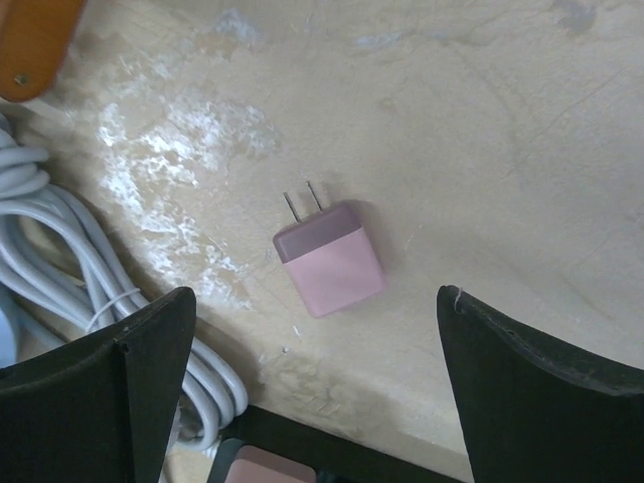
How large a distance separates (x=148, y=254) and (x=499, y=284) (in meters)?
0.187

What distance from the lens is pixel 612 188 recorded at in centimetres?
21.4

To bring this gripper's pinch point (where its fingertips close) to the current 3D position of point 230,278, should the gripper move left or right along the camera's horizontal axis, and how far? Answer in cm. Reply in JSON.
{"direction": "left", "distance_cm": 4.7}

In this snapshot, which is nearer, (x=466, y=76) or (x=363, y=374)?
(x=466, y=76)

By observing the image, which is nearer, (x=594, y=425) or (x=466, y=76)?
(x=594, y=425)

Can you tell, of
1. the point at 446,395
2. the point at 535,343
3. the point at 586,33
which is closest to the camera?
the point at 535,343

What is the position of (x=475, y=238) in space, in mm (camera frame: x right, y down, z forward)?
(78, -1, 222)

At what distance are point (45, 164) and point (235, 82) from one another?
0.114 metres

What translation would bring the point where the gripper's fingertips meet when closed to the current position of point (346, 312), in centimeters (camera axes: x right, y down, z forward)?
(1.5, 2.0, 8.4)

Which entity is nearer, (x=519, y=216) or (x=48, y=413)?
(x=48, y=413)

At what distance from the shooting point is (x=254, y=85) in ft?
0.722

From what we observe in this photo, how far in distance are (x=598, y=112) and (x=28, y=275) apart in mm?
285

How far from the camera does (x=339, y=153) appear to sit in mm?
221

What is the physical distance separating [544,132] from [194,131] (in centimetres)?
17.4

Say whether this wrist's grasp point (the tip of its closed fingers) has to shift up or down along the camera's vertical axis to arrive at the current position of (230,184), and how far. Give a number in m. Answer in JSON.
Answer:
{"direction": "up", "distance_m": 0.047}

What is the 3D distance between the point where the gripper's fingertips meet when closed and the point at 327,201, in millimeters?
85

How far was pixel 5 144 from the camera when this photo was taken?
0.199 meters

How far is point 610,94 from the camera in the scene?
20.7 cm

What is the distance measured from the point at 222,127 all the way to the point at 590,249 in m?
0.196

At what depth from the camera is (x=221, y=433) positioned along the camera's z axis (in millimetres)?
227

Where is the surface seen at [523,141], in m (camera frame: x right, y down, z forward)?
(0.099, -0.049, 0.214)

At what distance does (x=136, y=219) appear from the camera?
23.5 cm

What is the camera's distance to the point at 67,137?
0.231m

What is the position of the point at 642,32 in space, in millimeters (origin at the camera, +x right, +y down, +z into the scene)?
(149, -97, 202)

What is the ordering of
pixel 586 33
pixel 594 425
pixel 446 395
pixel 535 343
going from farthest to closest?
pixel 446 395 → pixel 586 33 → pixel 535 343 → pixel 594 425

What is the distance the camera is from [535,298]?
224mm

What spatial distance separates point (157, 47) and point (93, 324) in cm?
14.3
